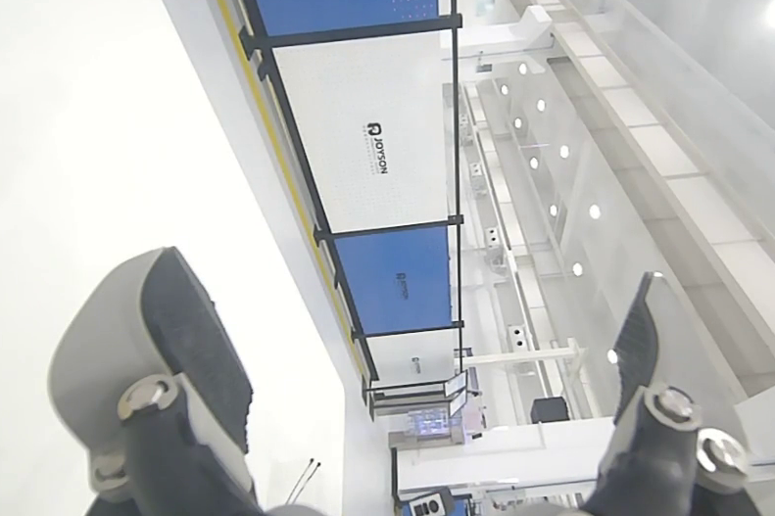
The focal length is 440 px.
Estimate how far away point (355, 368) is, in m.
3.62
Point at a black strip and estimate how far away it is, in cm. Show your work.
Location: (440, 23)
Opposite edges: (255, 43), (462, 20)
Size in pixels = sqrt((462 - 255)^2 + (43 - 20)^2) = 208 px
Real size ≈ 100.4 cm
Distance from the camera = focal length * real size / size in pixels = 440 * 100.4 / 208 = 212.4 cm
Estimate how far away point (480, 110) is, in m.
6.91
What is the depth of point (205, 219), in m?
0.45
